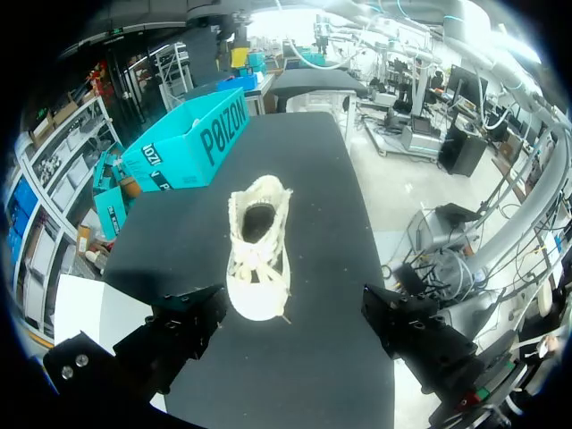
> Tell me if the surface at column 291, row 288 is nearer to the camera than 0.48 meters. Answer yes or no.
Yes
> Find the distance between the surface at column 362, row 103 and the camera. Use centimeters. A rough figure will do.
The camera is 240 centimeters from the surface at column 362, row 103.
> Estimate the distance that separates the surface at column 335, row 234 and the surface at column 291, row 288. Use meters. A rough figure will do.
Just about 0.13 meters.
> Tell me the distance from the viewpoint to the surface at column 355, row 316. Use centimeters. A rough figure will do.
The surface at column 355, row 316 sits about 25 centimeters away.
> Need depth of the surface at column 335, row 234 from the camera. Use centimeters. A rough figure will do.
About 34 centimeters.
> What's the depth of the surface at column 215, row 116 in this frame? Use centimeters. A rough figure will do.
Approximately 42 centimeters.
